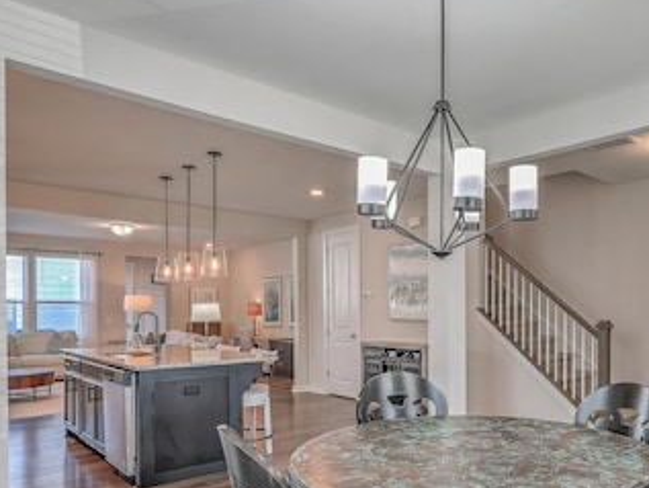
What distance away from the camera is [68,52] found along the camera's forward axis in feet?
9.78

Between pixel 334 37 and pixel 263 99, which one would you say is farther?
pixel 263 99

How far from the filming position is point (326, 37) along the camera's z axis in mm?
2957

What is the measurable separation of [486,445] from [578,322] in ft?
11.0

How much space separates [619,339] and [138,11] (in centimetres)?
497

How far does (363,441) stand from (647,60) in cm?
255

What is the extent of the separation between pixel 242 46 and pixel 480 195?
1636 mm

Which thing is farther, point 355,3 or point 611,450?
point 355,3

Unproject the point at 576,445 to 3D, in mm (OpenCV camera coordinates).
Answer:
(924, 739, 1850)

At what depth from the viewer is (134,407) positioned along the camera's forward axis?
4.18 meters

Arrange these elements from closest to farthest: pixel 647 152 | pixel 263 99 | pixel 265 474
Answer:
pixel 265 474
pixel 263 99
pixel 647 152

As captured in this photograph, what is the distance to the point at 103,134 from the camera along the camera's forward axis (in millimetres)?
4868

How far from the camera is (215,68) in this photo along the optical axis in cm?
340

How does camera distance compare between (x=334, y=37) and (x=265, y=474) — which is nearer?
(x=265, y=474)

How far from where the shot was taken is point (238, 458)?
1455 mm

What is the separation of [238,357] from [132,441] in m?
1.00

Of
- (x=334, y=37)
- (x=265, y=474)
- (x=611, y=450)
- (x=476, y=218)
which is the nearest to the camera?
(x=265, y=474)

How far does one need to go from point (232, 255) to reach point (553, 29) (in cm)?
1005

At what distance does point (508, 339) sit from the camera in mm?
5010

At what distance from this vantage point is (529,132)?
156 inches

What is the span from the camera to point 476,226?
2.47 meters

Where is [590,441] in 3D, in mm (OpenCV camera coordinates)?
(1004, 744, 1895)

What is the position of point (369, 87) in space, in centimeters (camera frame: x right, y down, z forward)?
(31, -94, 354)
